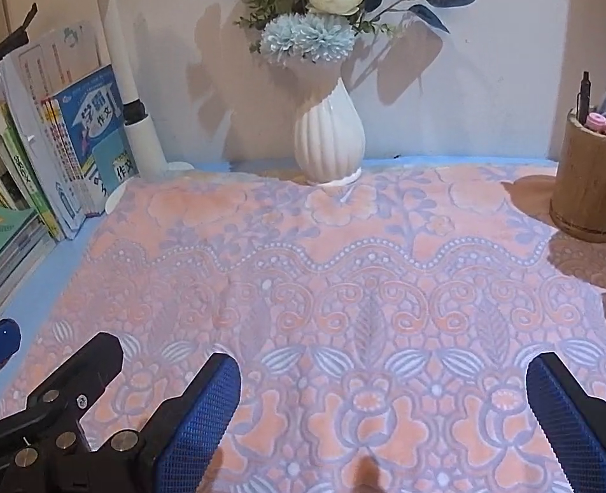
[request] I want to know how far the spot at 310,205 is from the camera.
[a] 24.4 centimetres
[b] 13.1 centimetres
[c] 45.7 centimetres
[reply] c
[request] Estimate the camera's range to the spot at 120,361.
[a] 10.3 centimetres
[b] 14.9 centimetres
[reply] b
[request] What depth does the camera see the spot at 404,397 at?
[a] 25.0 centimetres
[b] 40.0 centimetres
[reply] a
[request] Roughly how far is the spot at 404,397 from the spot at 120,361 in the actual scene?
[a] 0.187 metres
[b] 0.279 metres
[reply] a
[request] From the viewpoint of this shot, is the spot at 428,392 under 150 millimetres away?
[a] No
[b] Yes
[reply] a
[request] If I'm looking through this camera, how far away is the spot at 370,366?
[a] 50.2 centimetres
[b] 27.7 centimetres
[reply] b
